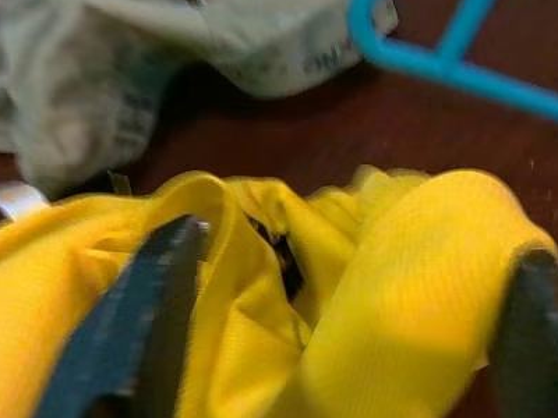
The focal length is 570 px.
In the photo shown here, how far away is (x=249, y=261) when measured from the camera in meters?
0.156

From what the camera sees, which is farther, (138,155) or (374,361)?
(138,155)

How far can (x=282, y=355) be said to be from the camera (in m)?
0.146

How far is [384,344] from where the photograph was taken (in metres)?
0.095

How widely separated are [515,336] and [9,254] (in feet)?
0.422

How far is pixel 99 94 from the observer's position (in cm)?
20.8

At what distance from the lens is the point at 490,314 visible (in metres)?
0.090

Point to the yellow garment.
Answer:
(300, 333)

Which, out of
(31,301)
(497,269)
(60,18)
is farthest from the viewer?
(60,18)

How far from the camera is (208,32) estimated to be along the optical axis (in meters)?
0.202

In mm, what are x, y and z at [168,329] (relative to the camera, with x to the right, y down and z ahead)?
(-16, 18, 85)

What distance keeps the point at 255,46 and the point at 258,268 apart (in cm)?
8.6

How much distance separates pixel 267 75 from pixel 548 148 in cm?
10.9

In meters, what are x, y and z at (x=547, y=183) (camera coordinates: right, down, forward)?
(0.097, -0.009, 0.204)

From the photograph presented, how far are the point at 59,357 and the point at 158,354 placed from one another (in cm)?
1.3

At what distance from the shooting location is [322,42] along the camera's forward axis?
8.27 inches

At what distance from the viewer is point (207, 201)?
0.148 m
